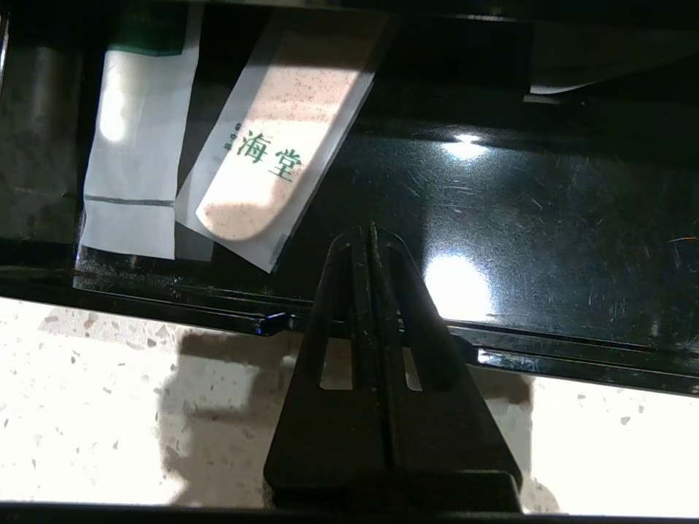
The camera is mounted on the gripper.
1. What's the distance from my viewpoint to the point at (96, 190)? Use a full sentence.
The z-distance from the camera to the point at (96, 190) is 6.3 inches.
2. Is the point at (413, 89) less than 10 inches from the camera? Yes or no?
Yes.
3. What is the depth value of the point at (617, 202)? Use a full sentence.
The range from the camera to the point at (617, 202) is 6.0 inches.
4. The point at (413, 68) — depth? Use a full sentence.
The distance between the lens and the point at (413, 68) is 6.2 inches.
